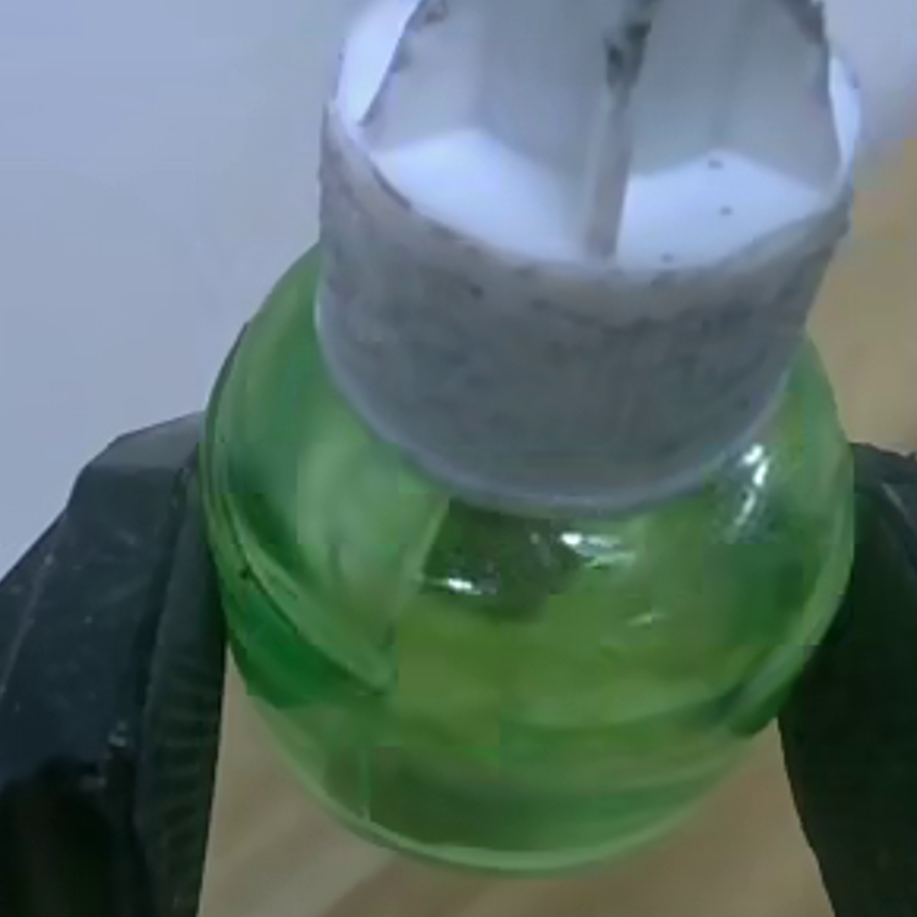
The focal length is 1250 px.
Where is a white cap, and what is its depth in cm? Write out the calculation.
Pixel: (592, 137)
Edges: (346, 59), (845, 77)
Size in pixels = sqrt((845 - 346)**2 + (77 - 59)**2) = 499 px
Physical size ~ 2.4 cm
Depth = focal length * physical size / size in pixels = 1250 * 2.4 / 499 = 6.0 cm
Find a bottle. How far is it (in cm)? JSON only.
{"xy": [529, 494], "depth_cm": 6.5}
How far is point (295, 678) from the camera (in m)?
0.075
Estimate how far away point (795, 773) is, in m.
0.085
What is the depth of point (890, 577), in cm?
7.3
